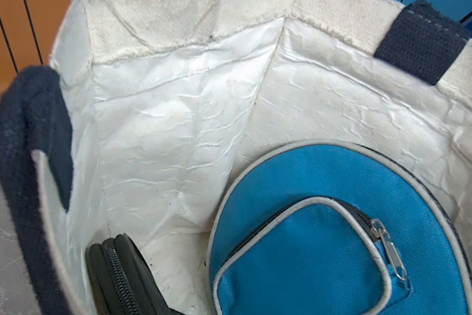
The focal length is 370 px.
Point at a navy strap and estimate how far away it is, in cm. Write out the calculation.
Location: (422, 43)
Edges: (393, 24), (452, 63)
Apparent span = √((452 − 393)² + (63 − 24)²) = 71 px
Real span ≈ 3.7 cm
Depth = focal length × real span / apparent span = 370 × 3.7 / 71 = 19.3 cm
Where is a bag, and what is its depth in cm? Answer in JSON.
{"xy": [185, 79], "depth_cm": 21.5}
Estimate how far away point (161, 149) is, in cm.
24.7
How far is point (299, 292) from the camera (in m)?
0.25
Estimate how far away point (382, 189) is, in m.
0.23
